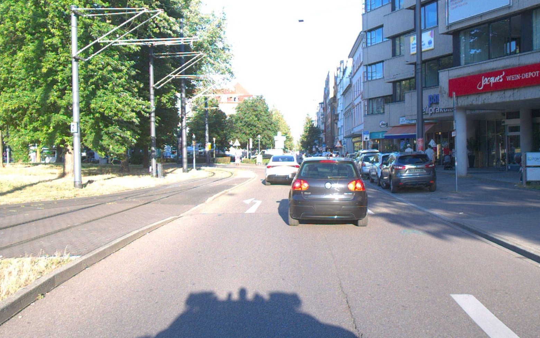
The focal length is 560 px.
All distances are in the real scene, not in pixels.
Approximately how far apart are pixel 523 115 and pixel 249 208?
72.3ft

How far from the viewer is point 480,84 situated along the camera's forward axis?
26938 mm

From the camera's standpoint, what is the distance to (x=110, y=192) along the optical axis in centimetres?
2269

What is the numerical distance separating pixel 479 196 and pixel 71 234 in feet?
45.3

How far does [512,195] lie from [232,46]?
52574 millimetres

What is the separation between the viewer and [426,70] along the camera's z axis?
40.5 meters

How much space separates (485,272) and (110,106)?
2068 cm

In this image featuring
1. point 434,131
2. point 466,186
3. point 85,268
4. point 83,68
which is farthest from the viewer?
point 434,131

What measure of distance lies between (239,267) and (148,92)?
29079mm

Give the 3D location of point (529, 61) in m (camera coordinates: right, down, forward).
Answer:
(11.68, -4.62, 24.69)

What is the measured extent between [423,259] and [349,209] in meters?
2.95

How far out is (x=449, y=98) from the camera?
2947 cm

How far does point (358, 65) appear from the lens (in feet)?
254

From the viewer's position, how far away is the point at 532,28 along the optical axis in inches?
994

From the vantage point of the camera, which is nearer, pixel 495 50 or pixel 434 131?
pixel 495 50

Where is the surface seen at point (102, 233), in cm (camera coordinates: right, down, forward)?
(-318, 116, 1068)

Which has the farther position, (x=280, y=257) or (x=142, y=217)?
(x=142, y=217)

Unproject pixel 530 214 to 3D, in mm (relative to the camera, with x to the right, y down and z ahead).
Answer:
(6298, 1054, 13372)

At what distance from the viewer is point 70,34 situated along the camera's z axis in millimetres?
24100

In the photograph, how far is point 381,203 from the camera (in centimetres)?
1776

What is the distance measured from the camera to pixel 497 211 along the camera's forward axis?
47.3ft

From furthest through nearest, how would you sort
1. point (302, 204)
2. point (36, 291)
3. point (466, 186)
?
point (466, 186) > point (302, 204) > point (36, 291)

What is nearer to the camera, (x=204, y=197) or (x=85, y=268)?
(x=85, y=268)
